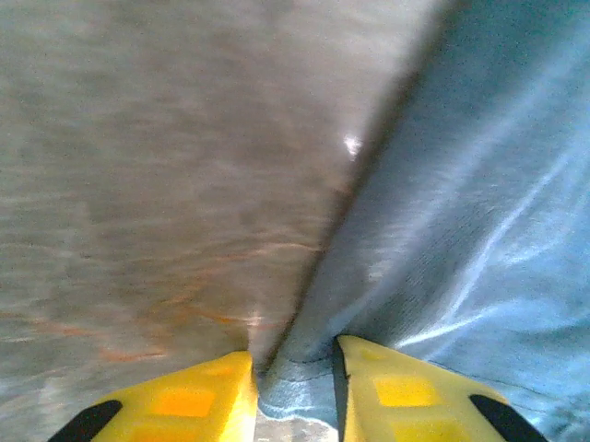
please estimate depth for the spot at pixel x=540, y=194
7.2 centimetres

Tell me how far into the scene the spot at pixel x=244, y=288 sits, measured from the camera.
7.2 centimetres

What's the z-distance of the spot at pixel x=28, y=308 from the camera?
6.4 centimetres

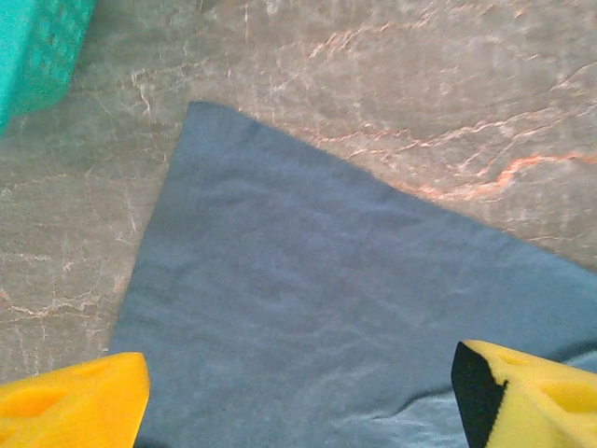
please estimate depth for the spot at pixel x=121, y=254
20.6 centimetres

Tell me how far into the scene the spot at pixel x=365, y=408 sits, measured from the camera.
24.0 centimetres

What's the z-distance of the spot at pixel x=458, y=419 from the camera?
25.0 centimetres

